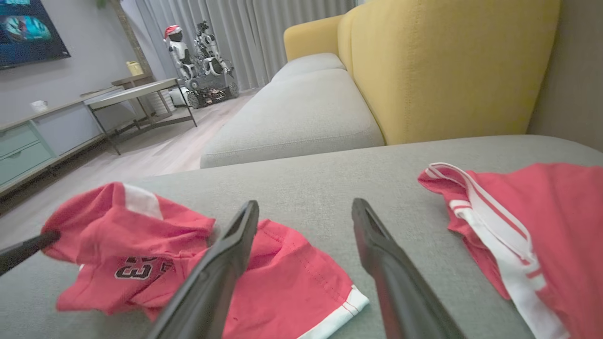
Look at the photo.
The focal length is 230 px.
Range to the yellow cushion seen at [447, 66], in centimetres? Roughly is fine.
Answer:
46 centimetres
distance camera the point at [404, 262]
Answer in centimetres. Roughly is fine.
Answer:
7 centimetres
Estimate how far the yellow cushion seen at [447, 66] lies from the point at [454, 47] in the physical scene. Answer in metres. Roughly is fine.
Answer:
0.03 metres
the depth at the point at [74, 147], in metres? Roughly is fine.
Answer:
1.99 metres
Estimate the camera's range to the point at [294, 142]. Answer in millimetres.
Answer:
651 millimetres
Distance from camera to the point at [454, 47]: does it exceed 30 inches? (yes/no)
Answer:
No
